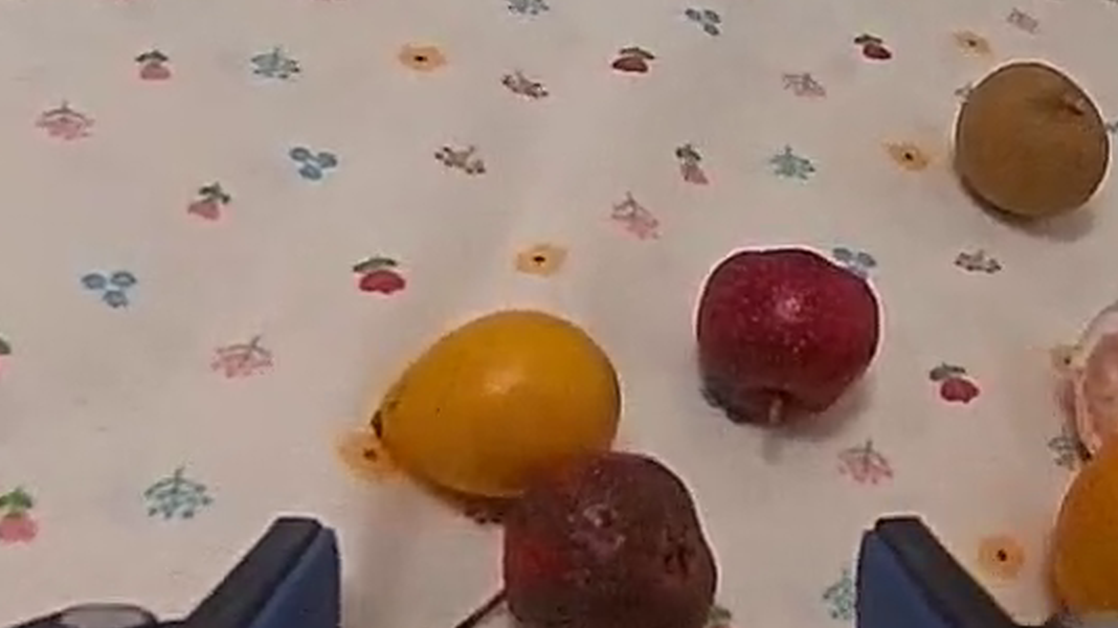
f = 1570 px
A point further along the ray from the red fruit located at x=784, y=329 past the brown round fruit located at x=1026, y=139 lies on which side of the brown round fruit located at x=1026, y=139, left or right?
Answer: Right
If a text caption were centered exactly between the red fruit located at x=784, y=329 and the brown round fruit located at x=1026, y=139, on which side of the caption would the brown round fruit located at x=1026, y=139 be: right or left?
Answer: Right
